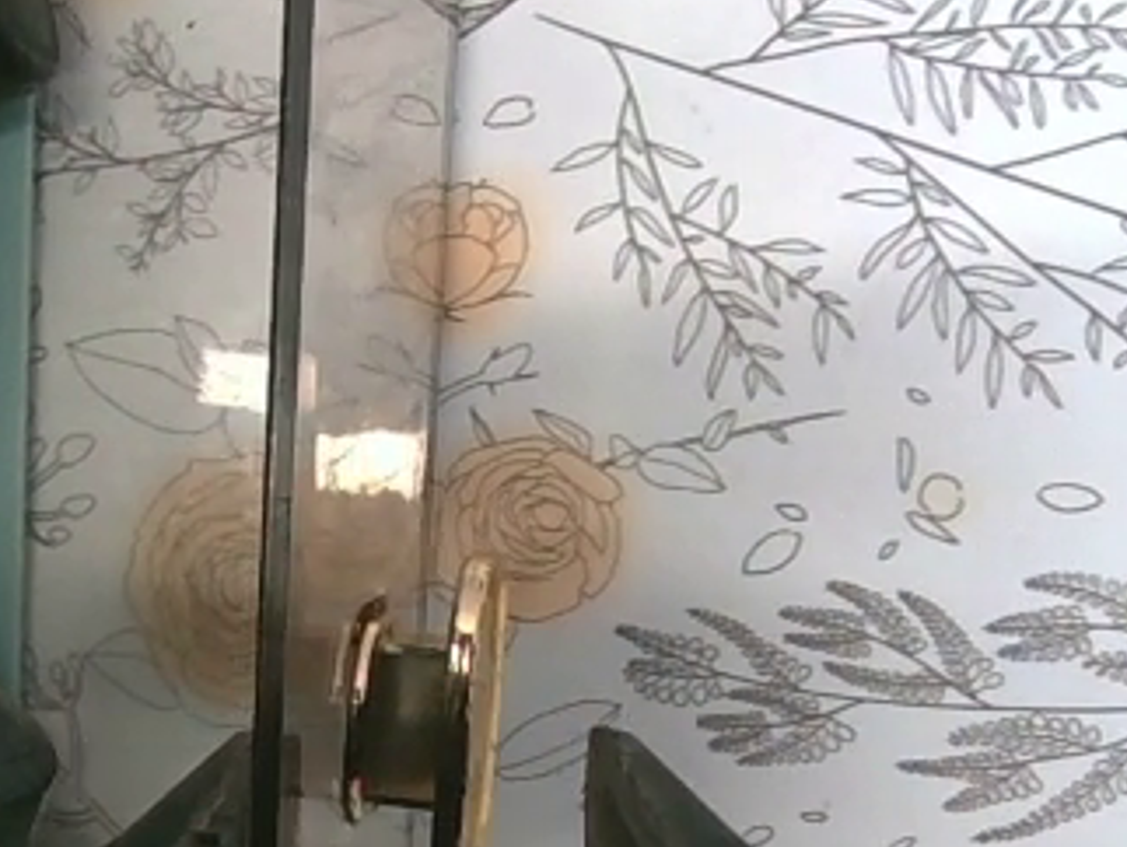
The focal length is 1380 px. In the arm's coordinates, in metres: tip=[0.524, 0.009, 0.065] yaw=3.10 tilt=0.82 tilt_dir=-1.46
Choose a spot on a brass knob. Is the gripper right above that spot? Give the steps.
Brass knob: at (418, 694)
Where the gripper would land: (433, 766)
Gap right in the picture ≈ -0.001 m
Gap up in the picture ≈ 0.008 m
Picture right, in the arm's axes = (cos(yaw), sin(yaw)) = (cos(3.10), sin(3.10)) = (-0.999, 0.042)
Picture up, in the arm's axes = (-sin(yaw), cos(yaw)) = (-0.042, -0.999)
Move = gap right × picture right + gap up × picture up = -0.001 × (-0.999, 0.042) + 0.008 × (-0.042, -0.999) = (0.001, -0.008) m
Goal = tip + move = (0.524, 0.009) + (0.001, -0.008) = (0.525, 0.001) m
Distance to move = √(0.001² + (-0.008)²) = 0.008 m
Lined up (within 0.02 m)? 0.008 < 0.02, so yes
